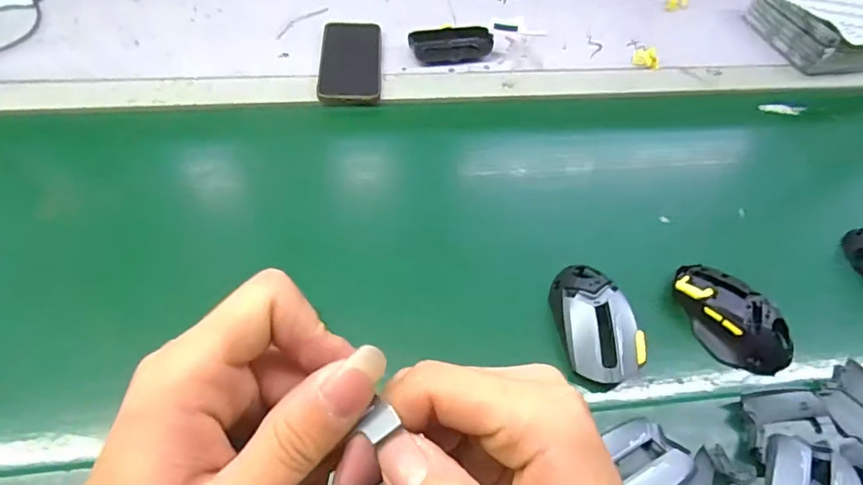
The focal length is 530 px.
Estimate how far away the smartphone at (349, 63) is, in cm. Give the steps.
Opposite edges: (348, 22), (348, 103)
Actual span across the view ≈ 10.6 cm
Span in the image = 103 − 22 = 81 px
Depth = focal length × actual span / span in the image = 530 × 10.6 / 81 = 69.4 cm
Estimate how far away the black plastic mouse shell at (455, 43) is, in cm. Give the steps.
Opposite edges: (410, 48), (493, 42)
Actual span across the view ≈ 11.3 cm
Span in the image = √((493 − 410)² + (48 − 42)²) = 83 px
Depth = focal length × actual span / span in the image = 530 × 11.3 / 83 = 72.2 cm
